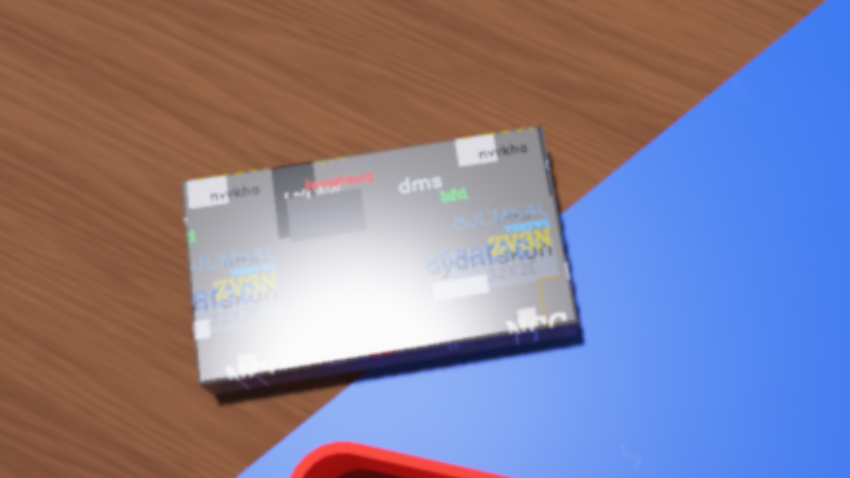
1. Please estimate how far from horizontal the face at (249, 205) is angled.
0°
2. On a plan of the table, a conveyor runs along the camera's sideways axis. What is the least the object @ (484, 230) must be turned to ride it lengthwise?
8°
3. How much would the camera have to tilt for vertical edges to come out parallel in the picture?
72°
